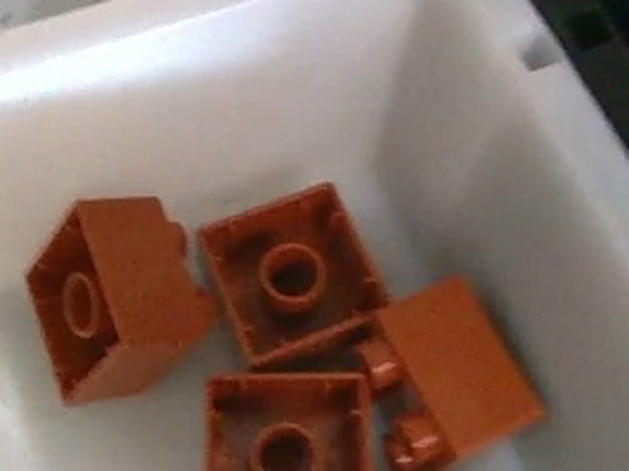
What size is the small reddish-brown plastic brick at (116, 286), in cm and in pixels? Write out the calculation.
Real span ~ 4.1 cm
Endpoints: (89, 198), (148, 386)
Span in pixels = sqrt((148 - 89)**2 + (386 - 198)**2) = 197 px
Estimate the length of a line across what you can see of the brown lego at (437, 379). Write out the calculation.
Real span ~ 3.1 cm
Endpoints: (398, 304), (475, 450)
Span in pixels = sqrt((475 - 398)**2 + (450 - 304)**2) = 165 px
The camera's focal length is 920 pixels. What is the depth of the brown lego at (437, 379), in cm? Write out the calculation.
Depth = focal length * real span / span in pixels = 920 * 3.1 / 165 = 17.3 cm
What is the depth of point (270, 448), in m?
0.18
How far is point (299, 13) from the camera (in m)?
0.16
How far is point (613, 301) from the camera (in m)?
0.14
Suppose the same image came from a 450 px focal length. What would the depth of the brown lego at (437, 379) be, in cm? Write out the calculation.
Depth = focal length * real span / span in pixels = 450 * 3.1 / 165 = 8.5 cm
